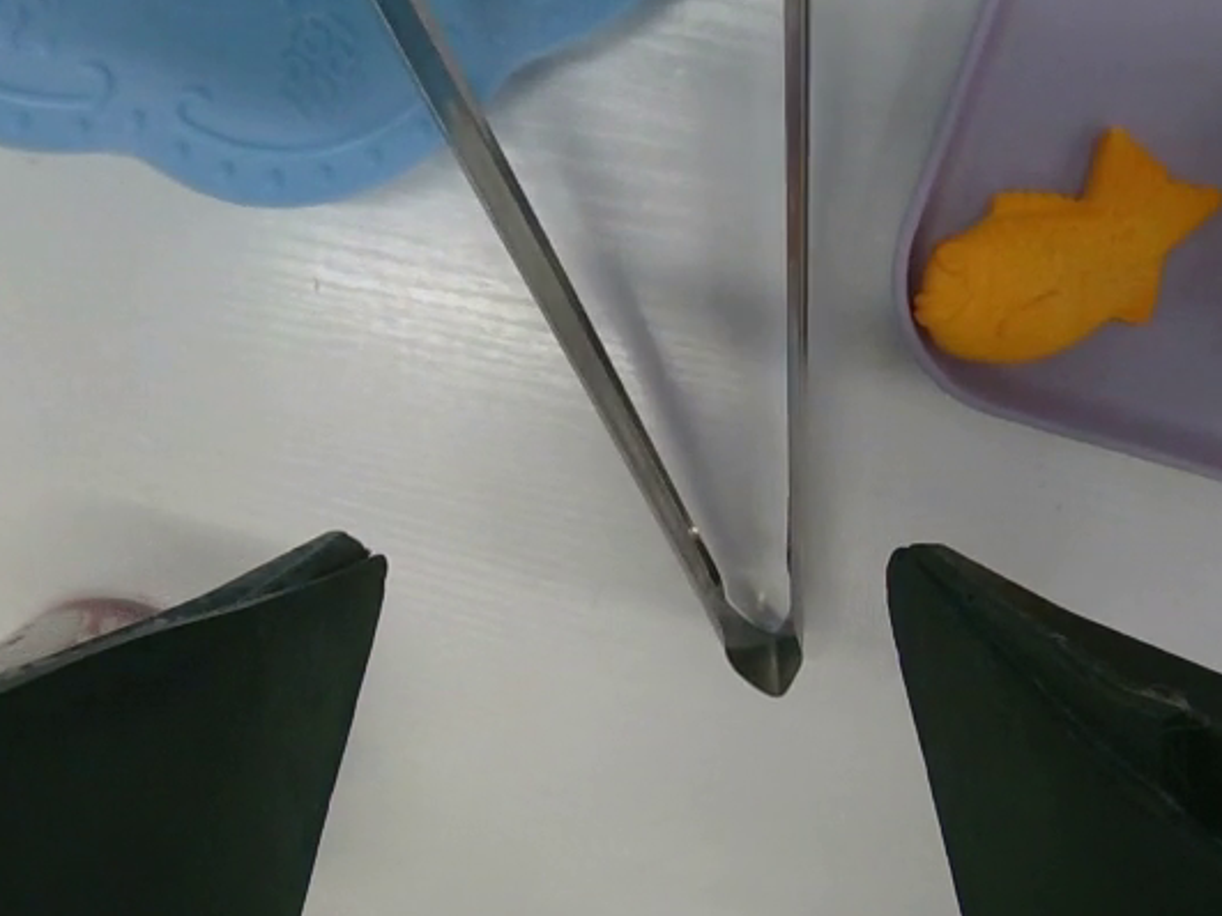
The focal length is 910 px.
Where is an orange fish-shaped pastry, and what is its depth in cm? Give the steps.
Location: (1052, 265)
Opposite edges: (933, 339), (1193, 187)
Apparent size = √((1193 - 933)² + (339 - 187)²) = 301 px
Actual size ≈ 6.0 cm
Depth = focal length × actual size / apparent size = 910 × 6.0 / 301 = 18.1 cm
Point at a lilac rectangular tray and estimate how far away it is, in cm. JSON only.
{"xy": [1174, 19], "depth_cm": 17.9}
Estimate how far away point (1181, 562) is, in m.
0.227
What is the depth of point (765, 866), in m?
0.289
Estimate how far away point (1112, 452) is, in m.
0.219
